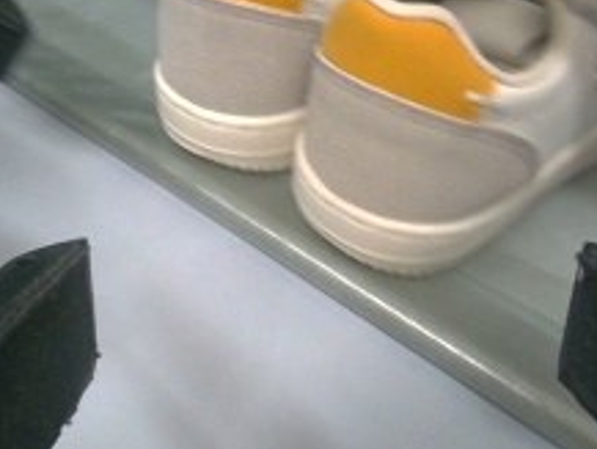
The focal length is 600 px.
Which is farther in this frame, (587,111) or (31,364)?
(587,111)

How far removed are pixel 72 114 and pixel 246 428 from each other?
0.130 meters

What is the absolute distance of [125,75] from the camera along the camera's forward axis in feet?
0.734

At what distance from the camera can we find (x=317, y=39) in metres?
0.160

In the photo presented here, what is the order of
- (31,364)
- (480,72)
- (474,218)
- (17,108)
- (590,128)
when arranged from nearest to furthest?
(31,364)
(480,72)
(474,218)
(590,128)
(17,108)

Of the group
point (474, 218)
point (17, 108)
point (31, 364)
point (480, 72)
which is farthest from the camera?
point (17, 108)

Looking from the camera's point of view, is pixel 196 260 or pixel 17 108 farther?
pixel 17 108

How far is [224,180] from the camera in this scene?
0.188 metres

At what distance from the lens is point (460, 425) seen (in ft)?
0.476

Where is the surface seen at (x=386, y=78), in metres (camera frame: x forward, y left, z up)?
(0.132, -0.019, 0.031)

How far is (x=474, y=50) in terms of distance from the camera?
13.1cm

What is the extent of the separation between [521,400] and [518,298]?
0.101ft

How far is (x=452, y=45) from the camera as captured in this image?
12.8 centimetres

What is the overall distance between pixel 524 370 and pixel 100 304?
113mm

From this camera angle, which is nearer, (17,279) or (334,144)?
(17,279)

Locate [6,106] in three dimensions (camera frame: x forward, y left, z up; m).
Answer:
(0.219, 0.109, 0.044)

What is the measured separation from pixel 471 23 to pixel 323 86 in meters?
0.039

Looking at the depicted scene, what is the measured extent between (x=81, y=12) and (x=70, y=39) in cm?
2.0

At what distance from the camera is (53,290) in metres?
0.079

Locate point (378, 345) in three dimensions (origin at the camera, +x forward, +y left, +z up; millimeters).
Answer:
(159, -21, -32)

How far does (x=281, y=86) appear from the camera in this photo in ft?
0.550

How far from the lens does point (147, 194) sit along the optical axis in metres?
0.192

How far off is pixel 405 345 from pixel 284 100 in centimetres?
7.5
